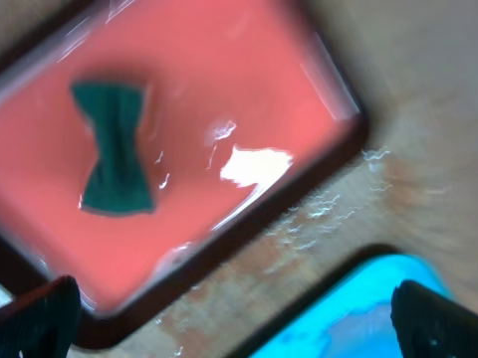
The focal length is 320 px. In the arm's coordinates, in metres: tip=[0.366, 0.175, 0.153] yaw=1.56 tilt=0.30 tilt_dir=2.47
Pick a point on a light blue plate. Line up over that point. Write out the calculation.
Light blue plate: pixel (343, 328)
Where the gripper would land: (197, 179)
Error right in the image ≈ 0.135 m
Error up in the image ≈ -0.150 m
Image right, in the arm's axes = (cos(yaw), sin(yaw)) = (cos(1.56), sin(1.56)) = (0.011, 1.000)
Image up, in the arm's axes = (-sin(yaw), cos(yaw)) = (-1.000, 0.011)
Move = error right * image right + error up * image up = 0.135 * (0.011, 1.000) + (-0.150) * (-1.000, 0.011) = (0.151, 0.133) m
Goal = tip + move = (0.366, 0.175) + (0.151, 0.133) = (0.517, 0.308) m
Distance to move = sqrt(0.151^2 + 0.133^2) = 0.201 m
Already lined up (within 0.02 m)? 0.201 >= 0.02, so no
